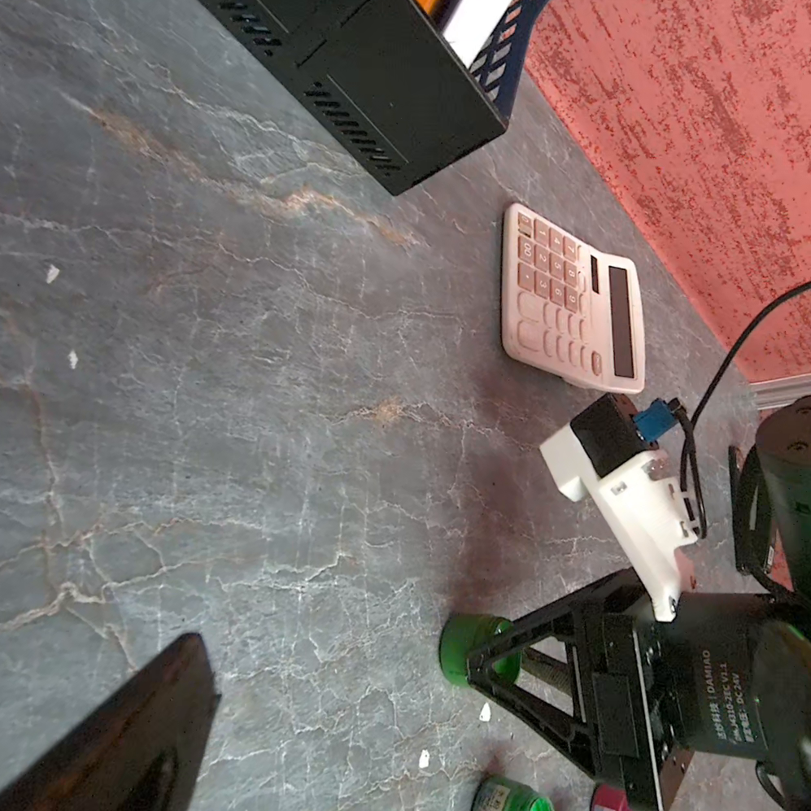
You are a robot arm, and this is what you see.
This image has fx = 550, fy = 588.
> If the camera focused exactly on the calculator, would the green paint jar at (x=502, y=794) be blurred because it lies behind the focus or in front of the focus?
in front of the focus
> When rendering a z-buffer whose values increase with distance from the camera, which has the smaller value, the green paint jar or the calculator?
the green paint jar
